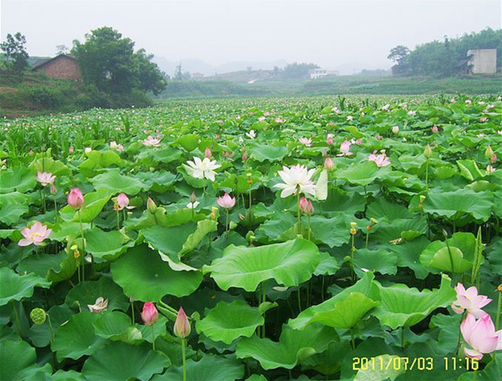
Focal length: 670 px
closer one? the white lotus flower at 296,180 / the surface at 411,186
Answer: the white lotus flower at 296,180
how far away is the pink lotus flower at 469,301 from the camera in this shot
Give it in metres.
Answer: 2.93 meters
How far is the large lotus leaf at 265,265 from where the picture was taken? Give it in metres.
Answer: 3.44 meters
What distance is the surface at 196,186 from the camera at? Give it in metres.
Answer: 5.07 meters
